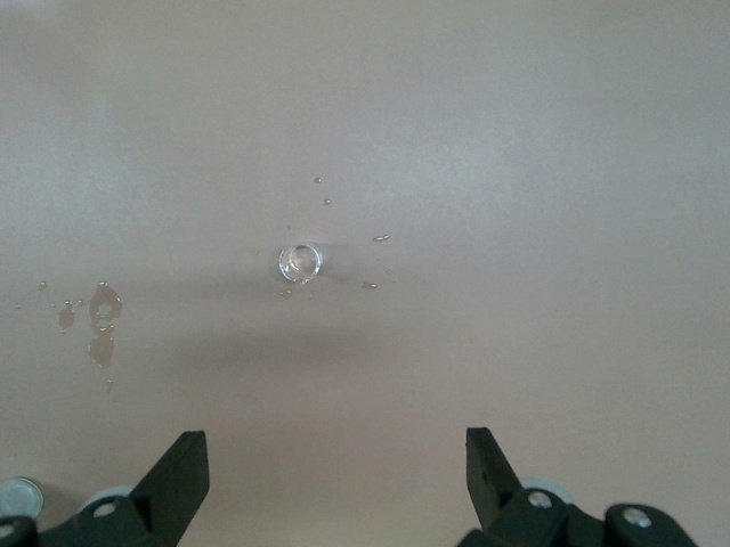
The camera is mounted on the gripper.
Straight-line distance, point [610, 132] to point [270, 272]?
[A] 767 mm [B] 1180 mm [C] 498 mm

[C]

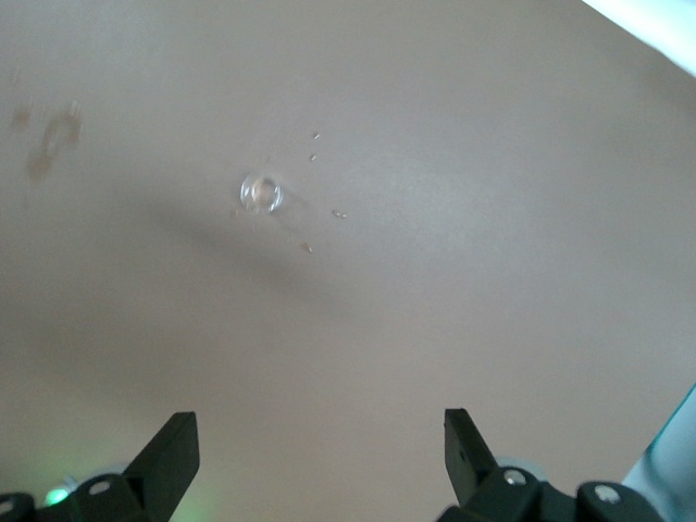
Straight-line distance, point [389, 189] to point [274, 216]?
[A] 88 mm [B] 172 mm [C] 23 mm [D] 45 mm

[B]

